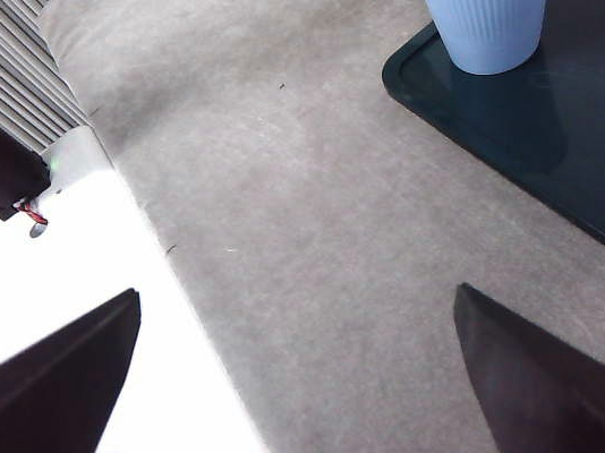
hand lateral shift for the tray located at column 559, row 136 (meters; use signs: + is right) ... +0.146
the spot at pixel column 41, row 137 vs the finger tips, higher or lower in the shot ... higher
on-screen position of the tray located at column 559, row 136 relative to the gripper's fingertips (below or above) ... above
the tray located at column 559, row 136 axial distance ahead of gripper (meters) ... 0.170
